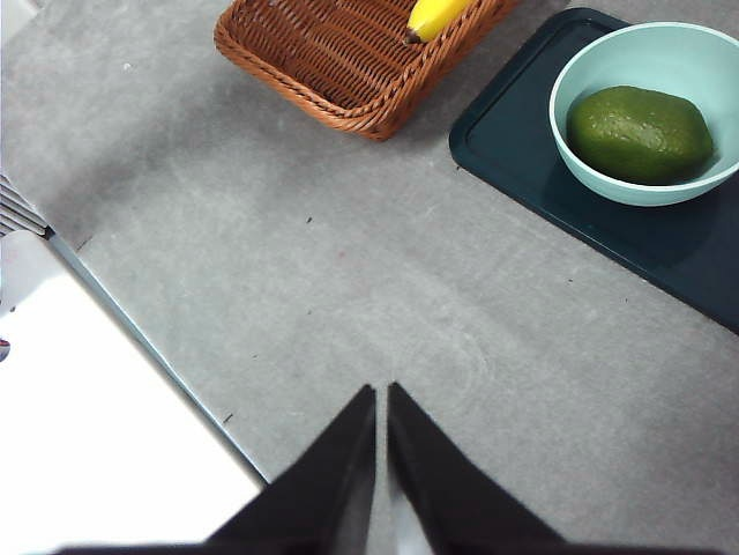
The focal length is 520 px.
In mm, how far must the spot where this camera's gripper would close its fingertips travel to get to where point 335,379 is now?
239

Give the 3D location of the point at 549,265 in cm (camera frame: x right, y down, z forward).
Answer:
(11.4, -0.7, 34.9)

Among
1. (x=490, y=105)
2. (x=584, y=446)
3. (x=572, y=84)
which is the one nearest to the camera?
(x=584, y=446)

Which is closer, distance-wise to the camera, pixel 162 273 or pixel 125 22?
pixel 162 273

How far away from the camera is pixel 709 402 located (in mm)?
295

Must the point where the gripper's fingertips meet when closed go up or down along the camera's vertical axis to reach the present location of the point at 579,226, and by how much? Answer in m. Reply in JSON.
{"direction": "up", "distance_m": 0.063}

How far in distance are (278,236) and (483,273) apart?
164 millimetres

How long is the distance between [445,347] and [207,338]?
0.595ft

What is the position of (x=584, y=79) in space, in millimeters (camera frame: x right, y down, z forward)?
(136, -130, 346)

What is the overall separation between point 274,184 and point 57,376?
231 millimetres

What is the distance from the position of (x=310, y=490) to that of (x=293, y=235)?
34.4 cm

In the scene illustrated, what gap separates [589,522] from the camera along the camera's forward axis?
28.9cm

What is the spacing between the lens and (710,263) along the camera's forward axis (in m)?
0.32

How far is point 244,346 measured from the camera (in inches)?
15.15

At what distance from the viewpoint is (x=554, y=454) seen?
0.30 metres

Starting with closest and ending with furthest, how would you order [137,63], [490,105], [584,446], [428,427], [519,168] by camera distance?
[428,427] < [584,446] < [519,168] < [490,105] < [137,63]

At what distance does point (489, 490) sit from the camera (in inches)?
3.04

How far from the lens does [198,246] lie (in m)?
0.43

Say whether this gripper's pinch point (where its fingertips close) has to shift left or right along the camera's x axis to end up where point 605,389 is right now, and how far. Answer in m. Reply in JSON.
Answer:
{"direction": "right", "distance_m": 0.134}

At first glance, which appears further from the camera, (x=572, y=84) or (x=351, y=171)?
(x=351, y=171)

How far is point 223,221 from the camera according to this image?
434 mm

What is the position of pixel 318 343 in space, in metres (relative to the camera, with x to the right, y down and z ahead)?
(-0.043, 0.048, 0.370)

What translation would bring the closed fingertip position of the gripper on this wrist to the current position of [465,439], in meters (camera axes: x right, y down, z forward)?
(0.053, 0.071, 0.197)

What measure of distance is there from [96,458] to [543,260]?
0.35 m

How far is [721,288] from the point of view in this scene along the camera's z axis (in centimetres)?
31.3

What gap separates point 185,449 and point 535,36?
0.41m
